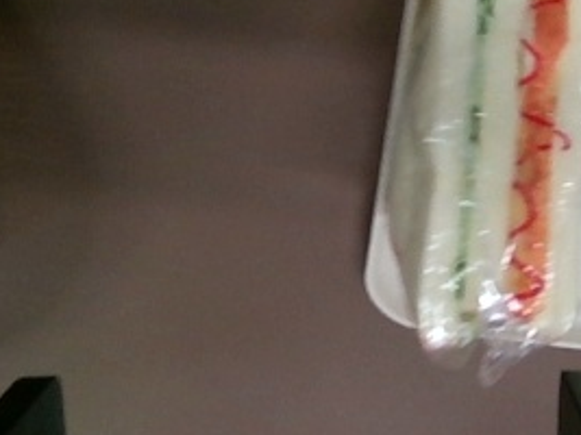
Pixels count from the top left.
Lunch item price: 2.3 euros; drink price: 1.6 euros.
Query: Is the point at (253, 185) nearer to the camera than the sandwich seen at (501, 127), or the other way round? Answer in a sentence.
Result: Of the sandwich seen at (501, 127) and the point at (253, 185), nearest the camera position is the sandwich seen at (501, 127).
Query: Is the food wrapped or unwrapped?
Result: Wrapped in clear plastic
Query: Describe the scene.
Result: Packaged food that looks like white-bread sandwiches, with green and orange fillings, sits at the right on something pale with a rounded corner. The rest of the view is a plain brownish surface. Dark gripper tips show at the bottom corners.
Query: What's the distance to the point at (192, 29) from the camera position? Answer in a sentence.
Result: From the lens, the point at (192, 29) is about 32.0 cm away.
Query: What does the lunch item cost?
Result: The lunch item costs 2.3 euros.
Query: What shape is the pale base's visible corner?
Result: The visible corner is rounded.
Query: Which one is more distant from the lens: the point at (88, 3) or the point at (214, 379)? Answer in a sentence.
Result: Between the point at (214, 379) and the point at (88, 3), the one that lies farther from the camera is the point at (214, 379).
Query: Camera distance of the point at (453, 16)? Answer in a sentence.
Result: Seen from the camera, the point at (453, 16) lies at a depth of 25.9 cm.
